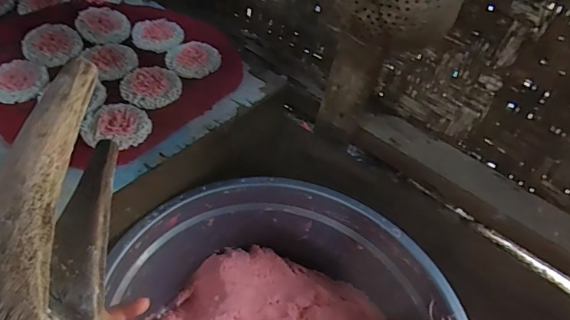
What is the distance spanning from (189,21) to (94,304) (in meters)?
0.552

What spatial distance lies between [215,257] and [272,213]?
11.0cm

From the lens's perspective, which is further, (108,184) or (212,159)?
(212,159)

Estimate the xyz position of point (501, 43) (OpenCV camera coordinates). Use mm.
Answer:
(293, -159, 642)

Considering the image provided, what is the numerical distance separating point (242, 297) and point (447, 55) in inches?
18.61

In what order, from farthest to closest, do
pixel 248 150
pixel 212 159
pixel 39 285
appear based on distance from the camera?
1. pixel 248 150
2. pixel 212 159
3. pixel 39 285

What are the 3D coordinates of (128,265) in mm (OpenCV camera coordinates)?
(-186, 125, 485)

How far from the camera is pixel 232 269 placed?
602 mm

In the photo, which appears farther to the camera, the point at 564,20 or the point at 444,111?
the point at 444,111

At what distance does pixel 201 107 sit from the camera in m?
0.565

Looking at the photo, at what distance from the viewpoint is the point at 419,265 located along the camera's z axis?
53.2cm

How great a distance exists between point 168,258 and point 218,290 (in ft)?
0.287

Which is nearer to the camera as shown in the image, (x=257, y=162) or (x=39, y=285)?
(x=39, y=285)

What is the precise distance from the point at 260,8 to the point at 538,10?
46.5 centimetres

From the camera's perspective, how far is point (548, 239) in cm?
61.9

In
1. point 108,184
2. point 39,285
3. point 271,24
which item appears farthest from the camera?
point 271,24

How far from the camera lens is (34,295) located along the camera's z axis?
0.173m

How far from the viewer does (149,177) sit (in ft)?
1.573

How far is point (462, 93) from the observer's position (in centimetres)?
70.9

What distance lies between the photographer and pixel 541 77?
2.086 ft

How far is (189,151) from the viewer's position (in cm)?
51.6

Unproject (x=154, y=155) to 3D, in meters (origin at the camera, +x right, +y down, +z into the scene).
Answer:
(-0.155, -0.005, 0.494)

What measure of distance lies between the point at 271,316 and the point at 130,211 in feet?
0.787
